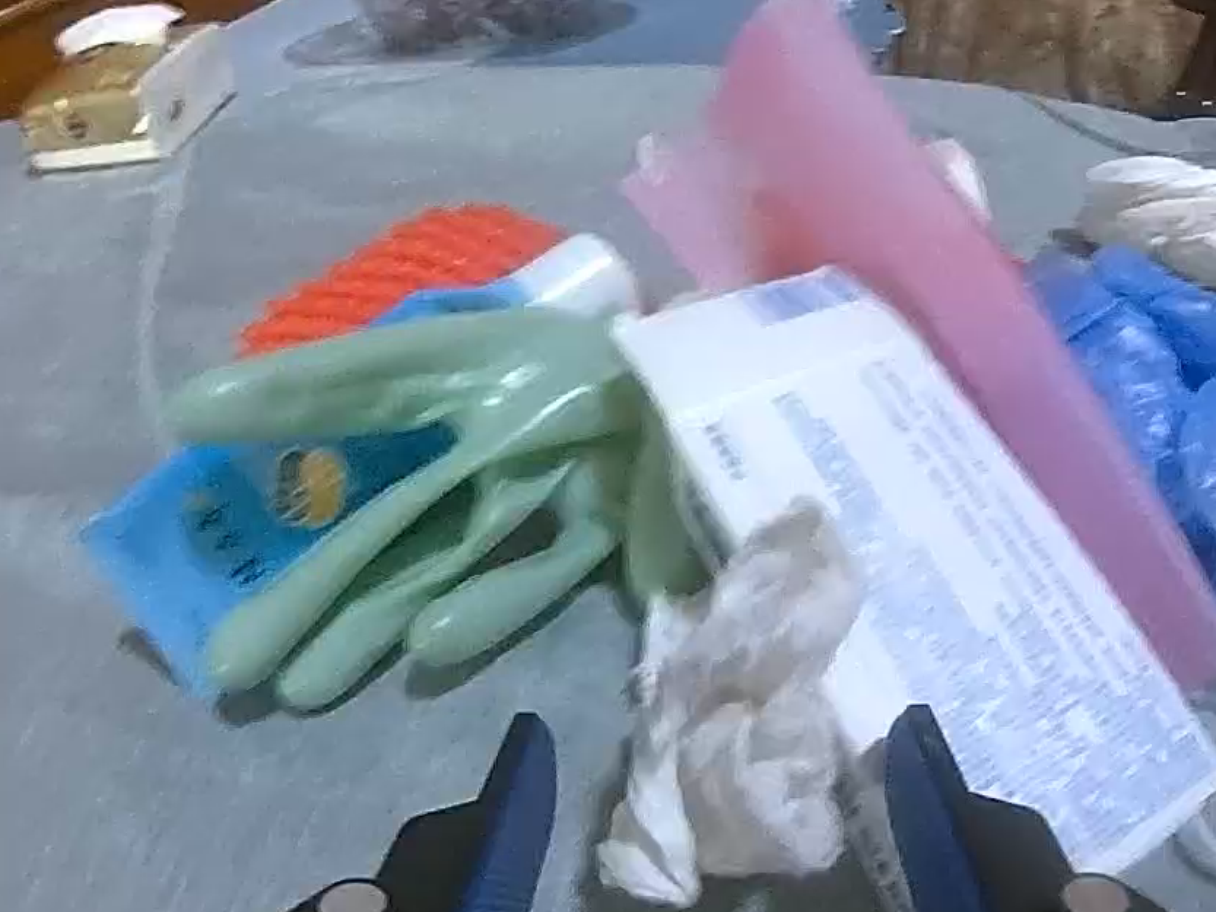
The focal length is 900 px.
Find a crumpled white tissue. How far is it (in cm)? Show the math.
Pixel: (735, 718)
Edges: (718, 879), (742, 541)
Size in the image = √((742 - 718)² + (879 - 541)²) = 339 px
Actual size ≈ 4.4 cm
Depth = focal length × actual size / size in the image = 900 × 4.4 / 339 = 11.7 cm
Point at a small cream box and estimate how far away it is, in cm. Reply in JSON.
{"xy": [123, 105], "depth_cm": 37.3}
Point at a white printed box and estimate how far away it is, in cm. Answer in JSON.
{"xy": [924, 528], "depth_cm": 13.8}
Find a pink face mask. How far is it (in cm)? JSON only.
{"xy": [908, 279], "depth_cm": 16.9}
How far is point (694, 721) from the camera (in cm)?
10.7
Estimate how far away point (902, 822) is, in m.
0.104
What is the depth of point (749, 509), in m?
0.135
